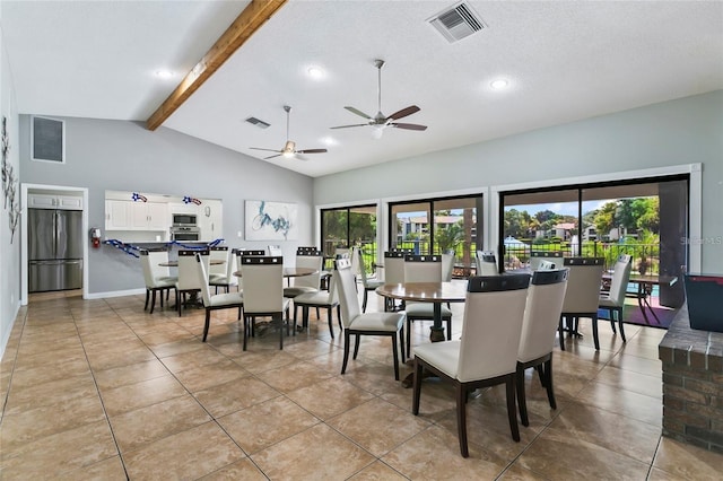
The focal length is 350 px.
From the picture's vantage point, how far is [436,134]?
6.38 metres

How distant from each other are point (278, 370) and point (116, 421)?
1234 mm

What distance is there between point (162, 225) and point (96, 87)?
3002 millimetres

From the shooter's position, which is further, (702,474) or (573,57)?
(573,57)

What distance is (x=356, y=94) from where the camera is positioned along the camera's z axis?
5.11 m

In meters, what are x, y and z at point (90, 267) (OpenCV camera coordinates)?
(-5.32, 0.52, 6.84)

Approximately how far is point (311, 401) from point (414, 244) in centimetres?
570

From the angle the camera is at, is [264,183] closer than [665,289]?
No

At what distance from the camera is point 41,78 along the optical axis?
5020mm

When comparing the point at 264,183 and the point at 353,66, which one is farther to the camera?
the point at 264,183

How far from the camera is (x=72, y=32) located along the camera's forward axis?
3.99 meters

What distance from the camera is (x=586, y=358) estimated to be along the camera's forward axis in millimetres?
3502

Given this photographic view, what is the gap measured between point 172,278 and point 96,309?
131 centimetres

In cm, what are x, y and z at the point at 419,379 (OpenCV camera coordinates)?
(40, 95, 237)

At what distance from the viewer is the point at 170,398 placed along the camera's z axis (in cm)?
266

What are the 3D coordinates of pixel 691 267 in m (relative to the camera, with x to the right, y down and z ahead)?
(4.26, 0.34, 4.48)

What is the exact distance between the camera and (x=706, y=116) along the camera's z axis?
4344 mm

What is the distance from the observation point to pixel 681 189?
15.2 feet

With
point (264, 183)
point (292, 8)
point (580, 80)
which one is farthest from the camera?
point (264, 183)

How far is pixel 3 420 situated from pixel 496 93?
5828 millimetres

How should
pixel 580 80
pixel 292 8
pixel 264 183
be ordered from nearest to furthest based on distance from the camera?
1. pixel 292 8
2. pixel 580 80
3. pixel 264 183

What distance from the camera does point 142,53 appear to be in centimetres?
462

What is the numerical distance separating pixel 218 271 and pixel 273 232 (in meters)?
2.93
